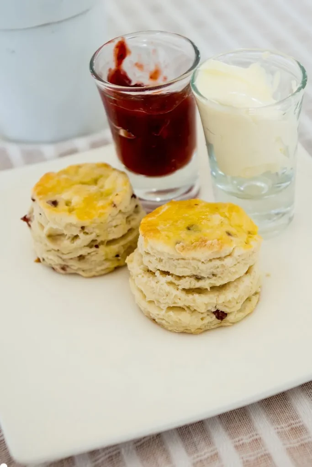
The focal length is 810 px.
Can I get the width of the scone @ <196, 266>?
~2 inches
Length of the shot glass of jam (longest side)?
~3 inches
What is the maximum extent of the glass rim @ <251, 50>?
~2 inches
